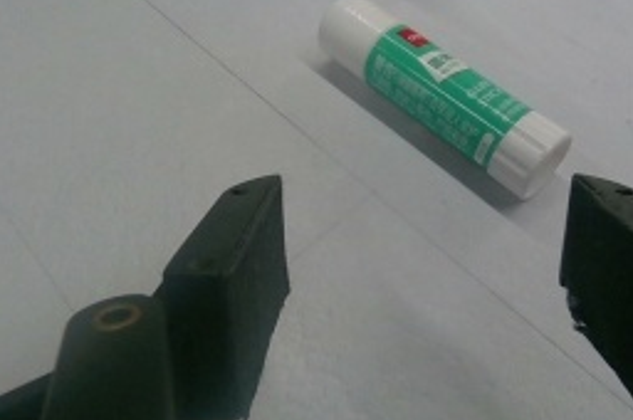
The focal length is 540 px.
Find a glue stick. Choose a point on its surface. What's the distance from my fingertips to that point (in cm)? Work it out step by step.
Where the fingertips would meet: pixel (419, 215), depth ≈ 11.2 cm
Glue stick: pixel (510, 142), depth ≈ 16.4 cm
Forward = object depth - fingertip depth = 16.4 - 11.2 = 5.2 cm
Right of the fingertips ≈ 3.2 cm
Down from the fingertips ≈ -1.9 cm
Total distance = sqrt(forward^2 + right^2 + down^2) = sqrt(5.2^2 + 3.2^2 + (-1.9)^2) = 6.4 cm
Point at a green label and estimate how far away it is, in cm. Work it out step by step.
Location: (438, 90)
Edge pixels: (421, 121), (462, 62)
Apparent span = sqrt((462 - 421)^2 + (121 - 62)^2) = 72 px
Real span ≈ 2.3 cm
Depth = focal length * real span / apparent span = 540 * 2.3 / 72 = 17.2 cm
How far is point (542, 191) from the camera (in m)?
0.181
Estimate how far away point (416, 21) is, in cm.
22.8
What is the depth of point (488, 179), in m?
0.183
